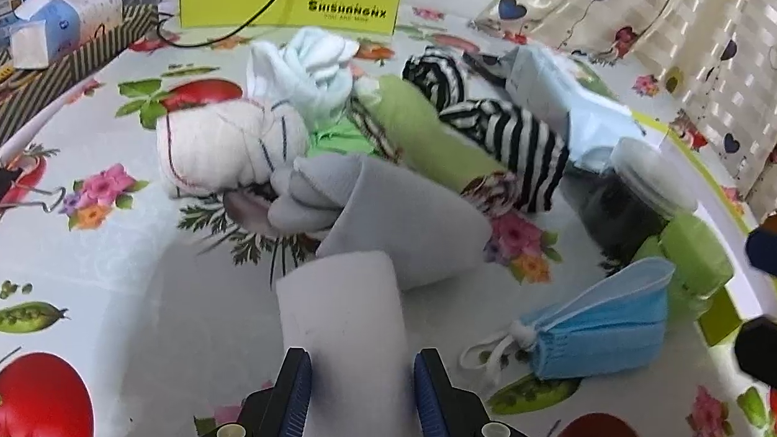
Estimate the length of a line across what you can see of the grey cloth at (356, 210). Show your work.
Actual size ≈ 10.4 cm
Edges: (273, 178), (483, 259)
Size in pixels = √((483 - 273)² + (259 - 178)²) = 225 px
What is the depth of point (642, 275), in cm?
14.6
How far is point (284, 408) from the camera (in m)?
0.09
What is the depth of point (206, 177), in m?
0.17
